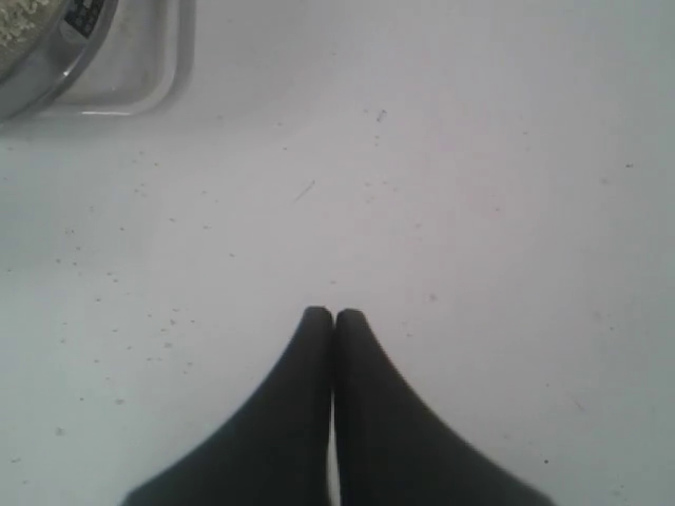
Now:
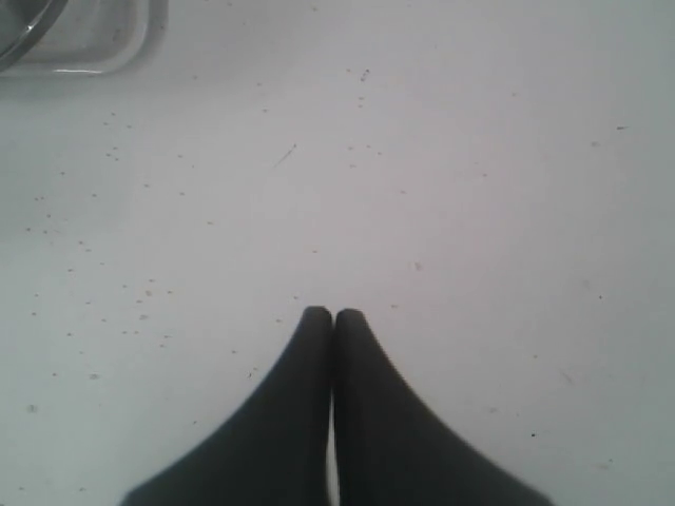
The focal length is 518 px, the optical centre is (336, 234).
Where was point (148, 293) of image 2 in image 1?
[172, 322]
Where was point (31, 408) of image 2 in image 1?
[58, 434]
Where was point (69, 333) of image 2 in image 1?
[96, 361]
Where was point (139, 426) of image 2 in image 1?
[162, 452]
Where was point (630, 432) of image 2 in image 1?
[638, 460]
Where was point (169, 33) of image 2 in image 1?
[194, 76]
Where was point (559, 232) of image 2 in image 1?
[566, 265]
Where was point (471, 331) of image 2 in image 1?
[483, 360]
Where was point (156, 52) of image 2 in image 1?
[182, 93]
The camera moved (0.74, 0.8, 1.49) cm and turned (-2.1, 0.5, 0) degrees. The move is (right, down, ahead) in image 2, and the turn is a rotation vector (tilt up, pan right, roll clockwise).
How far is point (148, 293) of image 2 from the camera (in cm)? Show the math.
Same point in image 1: (172, 322)
Lens distortion: small
Without the rotation = (172, 322) rotated by (2.1, -0.5, 0) degrees = (168, 303)
Parallax in x = 168 - 148 = 20 px
Pixels from centre = 168 - 336 = -168 px
Depth = (focal length × move right - pixels from centre × move ahead) / parallax = (518 × 0.74 - (-168) × 1.49) / 20 = (383.32 - (-250.32)) / 20 = 633.64 / 20 = 31.7 cm
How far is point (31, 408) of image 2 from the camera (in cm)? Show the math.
Same point in image 1: (58, 434)
Lens distortion: small
Without the rotation = (58, 434) rotated by (2.1, -0.5, 0) degrees = (56, 413)
Parallax in x = 56 - 31 = 25 px
Pixels from centre = 56 - 336 = -280 px
Depth = (focal length × move right - pixels from centre × move ahead) / parallax = (518 × 0.74 - (-280) × 1.49) / 25 = (383.32 - (-417.2)) / 25 = 800.52 / 25 = 32.0 cm
